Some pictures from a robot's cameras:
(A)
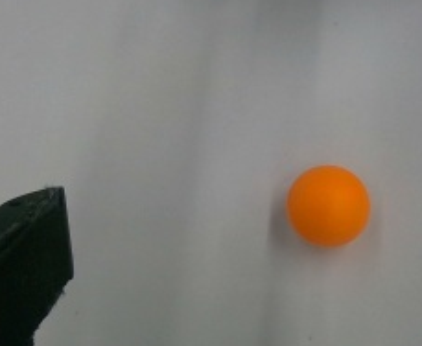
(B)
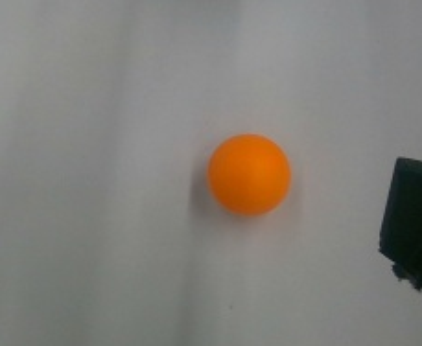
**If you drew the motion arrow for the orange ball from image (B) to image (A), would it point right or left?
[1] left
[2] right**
2

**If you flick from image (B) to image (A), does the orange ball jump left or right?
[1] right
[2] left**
1

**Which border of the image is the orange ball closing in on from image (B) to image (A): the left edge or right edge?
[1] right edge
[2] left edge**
1

